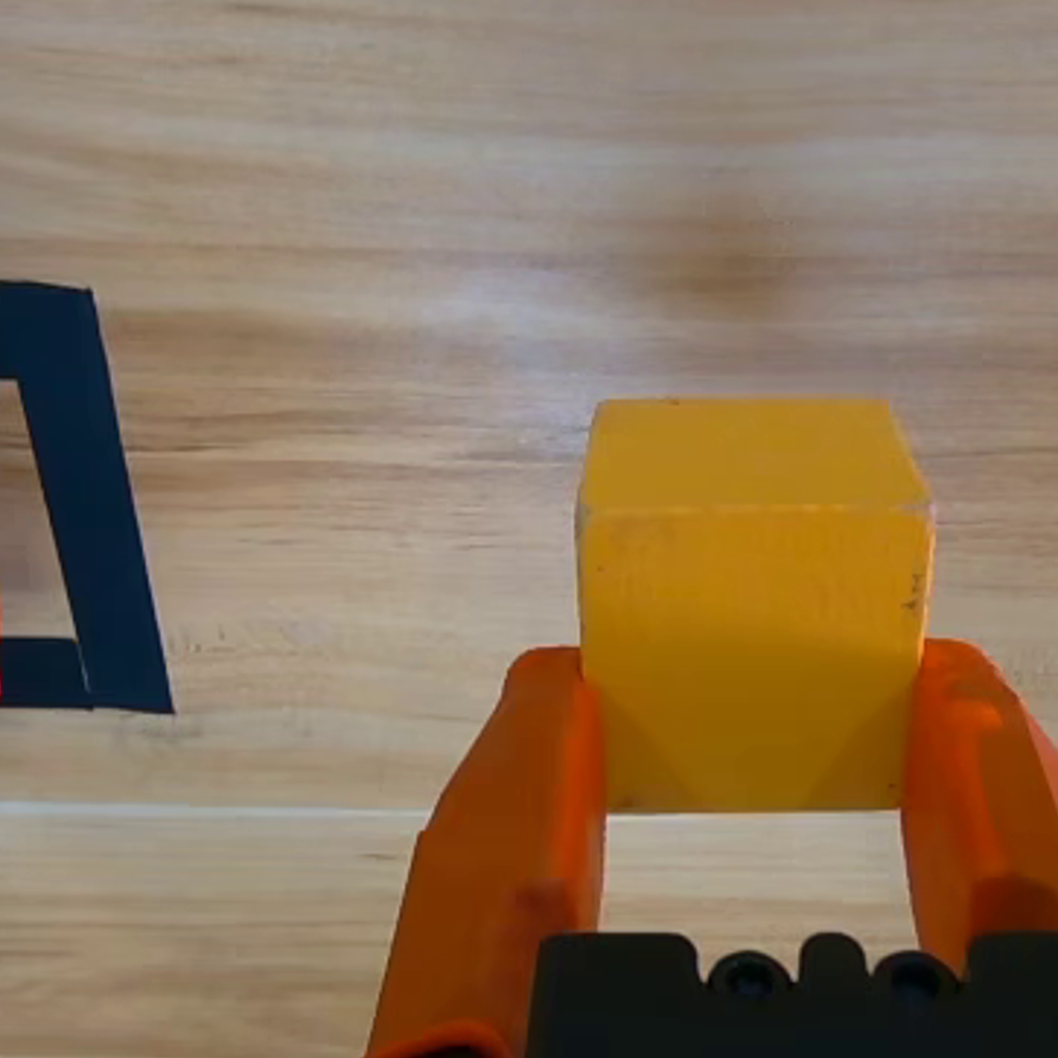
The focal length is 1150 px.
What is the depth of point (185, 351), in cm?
23.8
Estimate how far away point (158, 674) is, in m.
0.27
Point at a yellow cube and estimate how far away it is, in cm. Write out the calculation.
Location: (756, 537)
Endpoints: (581, 604), (925, 604)
Span in the image = 925 − 581 = 344 px
Real span ≈ 3.8 cm
Depth = focal length × real span ÷ span in the image = 1150 × 3.8 ÷ 344 = 12.7 cm
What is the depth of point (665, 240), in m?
0.23
